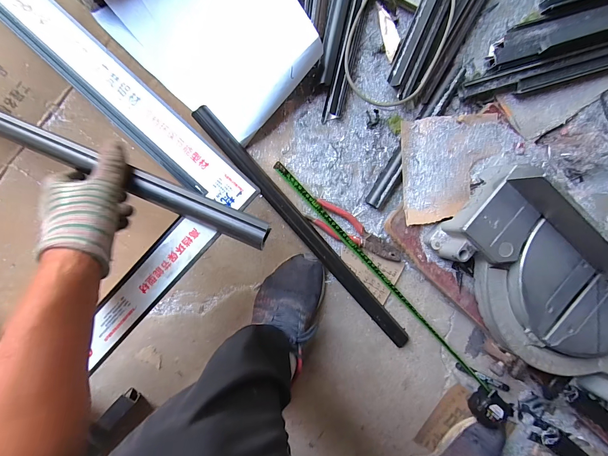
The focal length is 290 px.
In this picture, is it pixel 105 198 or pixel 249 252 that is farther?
pixel 249 252

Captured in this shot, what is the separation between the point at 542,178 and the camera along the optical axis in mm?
413

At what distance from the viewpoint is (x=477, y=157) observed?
1.762 feet

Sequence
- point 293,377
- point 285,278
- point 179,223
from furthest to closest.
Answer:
point 285,278 > point 293,377 > point 179,223

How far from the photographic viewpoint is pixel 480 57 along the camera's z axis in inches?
21.67

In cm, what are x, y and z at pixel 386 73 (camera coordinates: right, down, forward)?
(15.2, -28.5, 53.7)

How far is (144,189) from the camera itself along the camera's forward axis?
0.331 m

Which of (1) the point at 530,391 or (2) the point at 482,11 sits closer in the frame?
(2) the point at 482,11

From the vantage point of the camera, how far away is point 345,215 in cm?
54.7

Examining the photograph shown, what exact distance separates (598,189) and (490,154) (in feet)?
0.807

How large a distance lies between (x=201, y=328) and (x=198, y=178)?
0.327m

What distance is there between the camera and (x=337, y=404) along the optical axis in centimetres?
58.7

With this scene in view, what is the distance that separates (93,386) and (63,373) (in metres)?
0.403

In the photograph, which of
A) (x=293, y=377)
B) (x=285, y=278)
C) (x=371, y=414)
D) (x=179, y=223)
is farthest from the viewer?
(x=371, y=414)

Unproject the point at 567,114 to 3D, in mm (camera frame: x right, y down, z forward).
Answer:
(502, -216, 555)

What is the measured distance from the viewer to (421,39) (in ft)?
1.704

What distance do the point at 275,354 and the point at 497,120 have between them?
0.567 m

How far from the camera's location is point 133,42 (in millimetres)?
466

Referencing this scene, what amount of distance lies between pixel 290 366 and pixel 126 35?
58.1 centimetres

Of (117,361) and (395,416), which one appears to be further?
(395,416)

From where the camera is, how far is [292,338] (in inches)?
18.22

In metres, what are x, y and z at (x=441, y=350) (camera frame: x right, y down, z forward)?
(0.284, 0.253, 0.602)

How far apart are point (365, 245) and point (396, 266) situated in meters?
0.079
